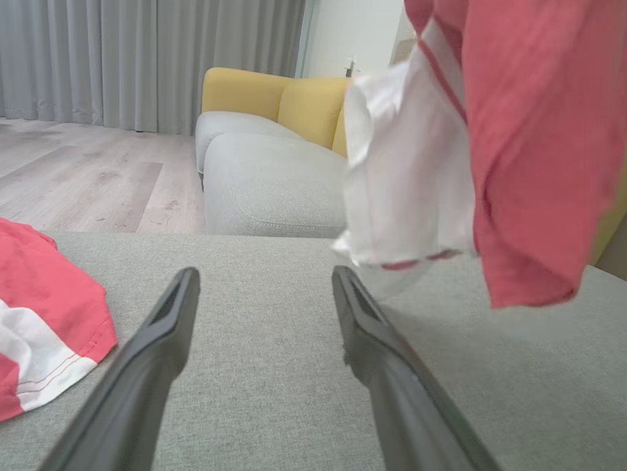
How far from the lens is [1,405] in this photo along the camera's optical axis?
0.484ft

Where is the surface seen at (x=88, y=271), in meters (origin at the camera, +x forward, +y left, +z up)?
(0.289, 0.211, -0.033)

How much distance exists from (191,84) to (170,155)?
3.928 feet

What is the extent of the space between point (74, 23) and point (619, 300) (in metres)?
3.88

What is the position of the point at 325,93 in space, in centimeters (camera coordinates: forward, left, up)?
(183.8, -6.0, 74.7)

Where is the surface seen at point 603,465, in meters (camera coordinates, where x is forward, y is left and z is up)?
(0.221, -0.184, -0.145)

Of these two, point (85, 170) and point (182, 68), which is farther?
point (182, 68)

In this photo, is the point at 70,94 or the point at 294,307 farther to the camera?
the point at 70,94

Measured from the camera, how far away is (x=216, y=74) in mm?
2574

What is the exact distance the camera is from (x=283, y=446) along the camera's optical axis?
0.591ft

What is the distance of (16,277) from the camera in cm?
21.8

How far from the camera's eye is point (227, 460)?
166 millimetres

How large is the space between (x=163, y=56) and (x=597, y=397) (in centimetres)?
370.2

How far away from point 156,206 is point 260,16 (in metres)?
2.65

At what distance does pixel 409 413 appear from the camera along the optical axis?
2.60 inches

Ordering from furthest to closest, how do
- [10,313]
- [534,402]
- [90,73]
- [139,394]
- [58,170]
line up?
[90,73]
[58,170]
[534,402]
[10,313]
[139,394]

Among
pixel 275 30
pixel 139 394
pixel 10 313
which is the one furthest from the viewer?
pixel 275 30

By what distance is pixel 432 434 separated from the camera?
0.06 meters

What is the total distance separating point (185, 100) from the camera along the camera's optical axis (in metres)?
3.27

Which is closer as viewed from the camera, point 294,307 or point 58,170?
point 294,307

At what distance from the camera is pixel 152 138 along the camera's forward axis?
287.2 cm

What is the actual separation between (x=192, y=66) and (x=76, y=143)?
56.85 inches

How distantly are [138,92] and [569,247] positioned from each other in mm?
3698
